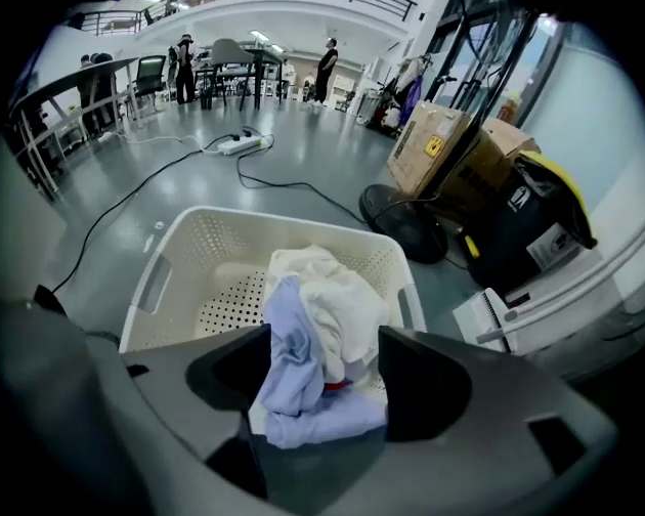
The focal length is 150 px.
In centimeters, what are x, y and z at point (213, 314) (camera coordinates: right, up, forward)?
(-20.1, -10.6, 24.4)

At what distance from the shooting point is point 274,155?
632 millimetres

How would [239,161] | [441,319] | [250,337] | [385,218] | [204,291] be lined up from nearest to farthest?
[250,337] → [204,291] → [441,319] → [385,218] → [239,161]

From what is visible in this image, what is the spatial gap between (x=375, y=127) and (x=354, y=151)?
204.2 centimetres

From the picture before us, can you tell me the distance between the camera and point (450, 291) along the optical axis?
43.4 cm

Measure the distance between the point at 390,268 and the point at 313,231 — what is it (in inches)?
5.78

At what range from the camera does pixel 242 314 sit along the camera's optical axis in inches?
10.28

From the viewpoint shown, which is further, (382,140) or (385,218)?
(382,140)

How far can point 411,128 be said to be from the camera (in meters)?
0.663

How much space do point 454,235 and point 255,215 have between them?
905mm

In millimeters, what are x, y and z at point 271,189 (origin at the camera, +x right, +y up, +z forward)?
(-172, 229, 483)

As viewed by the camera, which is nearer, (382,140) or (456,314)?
(456,314)

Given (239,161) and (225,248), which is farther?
(239,161)

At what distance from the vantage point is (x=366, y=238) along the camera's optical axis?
0.257 meters

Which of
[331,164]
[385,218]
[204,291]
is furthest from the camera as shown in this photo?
[331,164]

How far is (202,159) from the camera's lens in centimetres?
50.5

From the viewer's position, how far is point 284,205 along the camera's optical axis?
454 mm

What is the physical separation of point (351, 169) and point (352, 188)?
0.689 feet

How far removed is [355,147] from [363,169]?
404 millimetres

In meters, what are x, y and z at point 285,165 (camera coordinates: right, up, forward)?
(-0.162, 0.398, 0.596)

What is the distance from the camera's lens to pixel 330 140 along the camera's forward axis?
3.154ft

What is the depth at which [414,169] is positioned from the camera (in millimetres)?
651

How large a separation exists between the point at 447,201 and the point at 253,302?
96.5 cm
